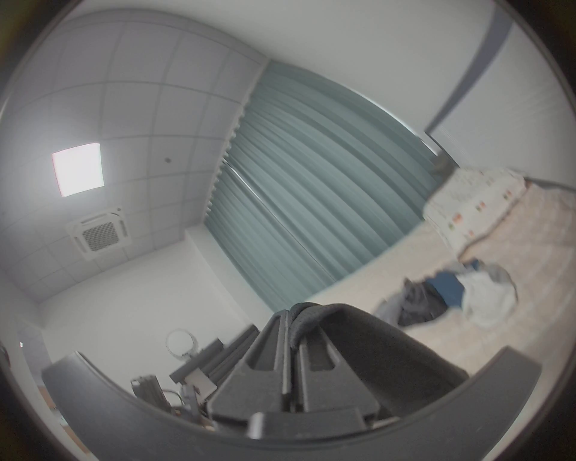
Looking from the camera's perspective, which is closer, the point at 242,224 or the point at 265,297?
the point at 242,224

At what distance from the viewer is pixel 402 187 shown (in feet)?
3.916

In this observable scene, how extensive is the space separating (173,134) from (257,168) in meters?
1.189

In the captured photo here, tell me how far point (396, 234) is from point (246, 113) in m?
2.442

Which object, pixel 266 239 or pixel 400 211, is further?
pixel 266 239

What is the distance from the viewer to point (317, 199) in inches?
66.76

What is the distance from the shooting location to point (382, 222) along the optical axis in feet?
4.544

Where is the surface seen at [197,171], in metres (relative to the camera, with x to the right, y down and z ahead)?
(-1.440, -0.952, 2.192)

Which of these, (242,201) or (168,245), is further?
(168,245)

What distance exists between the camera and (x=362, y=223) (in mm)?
1501

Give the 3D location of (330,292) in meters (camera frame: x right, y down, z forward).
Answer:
(0.422, 0.602, 1.423)

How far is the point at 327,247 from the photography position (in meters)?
1.805

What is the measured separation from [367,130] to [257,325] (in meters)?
3.257

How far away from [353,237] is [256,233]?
145.1 cm

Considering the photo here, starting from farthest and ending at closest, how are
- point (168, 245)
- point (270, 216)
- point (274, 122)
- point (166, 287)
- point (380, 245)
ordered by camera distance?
point (168, 245), point (166, 287), point (270, 216), point (274, 122), point (380, 245)

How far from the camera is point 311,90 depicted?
131.8 centimetres

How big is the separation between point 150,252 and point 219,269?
158.2cm

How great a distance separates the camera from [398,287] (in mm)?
633

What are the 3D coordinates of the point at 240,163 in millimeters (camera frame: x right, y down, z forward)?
(-712, -1010, 2175)

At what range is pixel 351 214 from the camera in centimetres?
153.5

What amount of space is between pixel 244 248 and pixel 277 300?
1.111m

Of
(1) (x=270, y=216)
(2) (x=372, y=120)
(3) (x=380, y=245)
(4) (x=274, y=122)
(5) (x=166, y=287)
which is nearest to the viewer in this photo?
(2) (x=372, y=120)

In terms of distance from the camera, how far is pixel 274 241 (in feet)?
7.372
